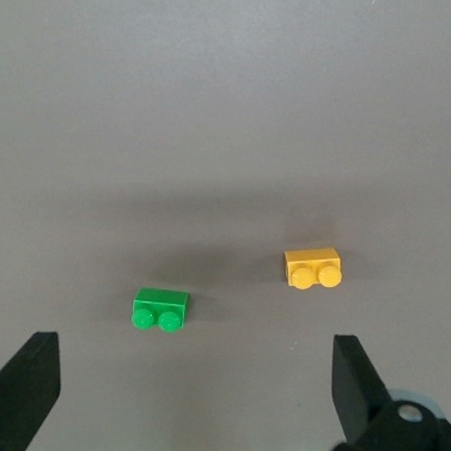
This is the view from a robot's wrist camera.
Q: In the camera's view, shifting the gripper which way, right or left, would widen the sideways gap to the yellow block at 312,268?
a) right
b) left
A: b
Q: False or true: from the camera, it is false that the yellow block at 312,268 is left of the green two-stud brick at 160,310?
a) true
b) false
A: a
